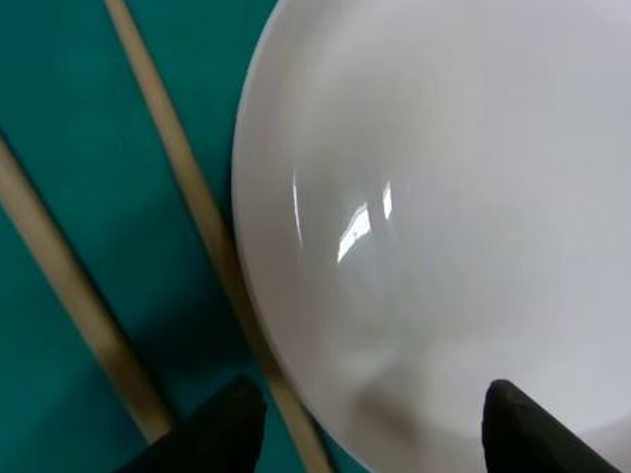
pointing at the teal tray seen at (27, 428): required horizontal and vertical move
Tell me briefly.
Shift 3.4 in left and 0.8 in down.
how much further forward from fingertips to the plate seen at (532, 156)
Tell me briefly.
Close to 2.9 in.
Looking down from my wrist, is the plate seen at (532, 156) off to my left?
no
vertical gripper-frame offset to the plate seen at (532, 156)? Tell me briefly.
Just 1.2 in up.
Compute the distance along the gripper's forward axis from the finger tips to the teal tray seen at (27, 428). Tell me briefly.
Approx. 0.4 in.
